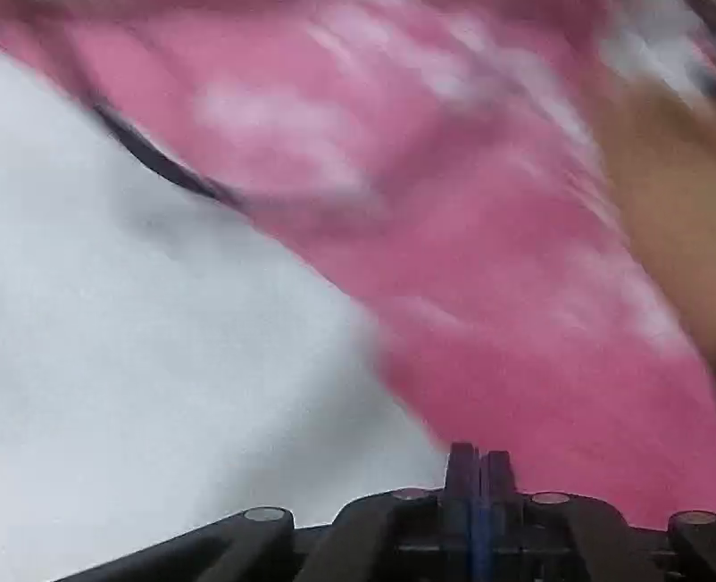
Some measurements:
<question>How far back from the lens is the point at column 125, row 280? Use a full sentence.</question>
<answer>Seen from the camera, the point at column 125, row 280 lies at a depth of 0.176m.</answer>
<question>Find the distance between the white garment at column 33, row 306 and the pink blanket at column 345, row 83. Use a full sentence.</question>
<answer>A straight line from the white garment at column 33, row 306 to the pink blanket at column 345, row 83 would be 0.125m long.</answer>
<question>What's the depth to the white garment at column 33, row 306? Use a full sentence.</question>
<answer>Relative to the camera, the white garment at column 33, row 306 sits at a depth of 0.171m.</answer>
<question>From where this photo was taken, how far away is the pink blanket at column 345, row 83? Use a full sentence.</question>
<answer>From the viewpoint of this photo, the pink blanket at column 345, row 83 is 0.225m away.</answer>
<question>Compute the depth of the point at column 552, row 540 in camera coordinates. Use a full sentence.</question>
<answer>Seen from the camera, the point at column 552, row 540 lies at a depth of 0.093m.</answer>
